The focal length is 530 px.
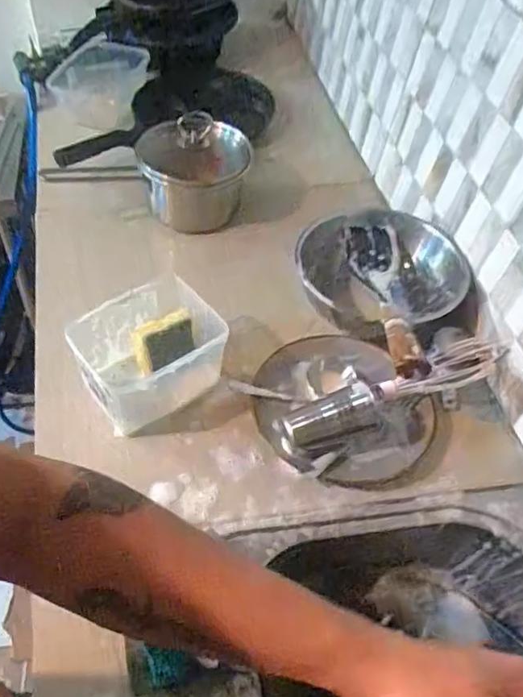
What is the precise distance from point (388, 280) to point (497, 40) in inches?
10.82

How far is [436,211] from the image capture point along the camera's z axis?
842 millimetres

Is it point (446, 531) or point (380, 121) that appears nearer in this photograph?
point (446, 531)

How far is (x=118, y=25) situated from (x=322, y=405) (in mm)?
851

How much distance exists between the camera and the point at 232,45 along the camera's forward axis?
4.210ft

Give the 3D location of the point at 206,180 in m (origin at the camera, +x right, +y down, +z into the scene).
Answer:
(-0.089, -0.242, 0.854)

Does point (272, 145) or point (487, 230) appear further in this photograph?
point (272, 145)

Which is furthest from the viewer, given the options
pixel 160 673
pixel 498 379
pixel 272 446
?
pixel 498 379

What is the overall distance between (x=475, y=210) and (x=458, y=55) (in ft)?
0.64

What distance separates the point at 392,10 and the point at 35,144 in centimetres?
71.1

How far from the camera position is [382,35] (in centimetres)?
98.2

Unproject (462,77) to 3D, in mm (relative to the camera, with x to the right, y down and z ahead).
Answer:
(239, -320, 774)

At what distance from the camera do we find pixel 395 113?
0.93m

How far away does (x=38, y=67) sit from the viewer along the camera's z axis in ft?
3.74

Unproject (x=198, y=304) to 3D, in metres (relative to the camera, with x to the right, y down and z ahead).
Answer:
(-0.080, -0.048, 0.667)

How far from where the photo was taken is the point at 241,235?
34.90 inches

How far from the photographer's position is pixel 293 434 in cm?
61.1

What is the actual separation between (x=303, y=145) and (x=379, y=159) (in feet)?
0.60

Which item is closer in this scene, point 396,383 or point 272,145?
point 396,383

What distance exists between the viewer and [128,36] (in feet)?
3.56

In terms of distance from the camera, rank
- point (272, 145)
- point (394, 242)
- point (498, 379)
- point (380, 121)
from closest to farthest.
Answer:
1. point (498, 379)
2. point (394, 242)
3. point (380, 121)
4. point (272, 145)

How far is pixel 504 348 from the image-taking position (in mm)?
701

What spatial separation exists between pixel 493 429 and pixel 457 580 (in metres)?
0.20
